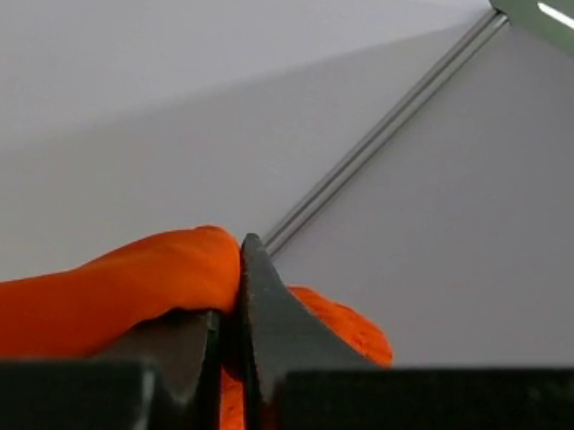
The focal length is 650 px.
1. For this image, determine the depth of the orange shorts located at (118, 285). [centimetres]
10.7 centimetres
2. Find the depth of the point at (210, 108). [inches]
36.6 inches
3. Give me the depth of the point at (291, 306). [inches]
3.9 inches
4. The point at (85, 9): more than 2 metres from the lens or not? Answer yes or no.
no
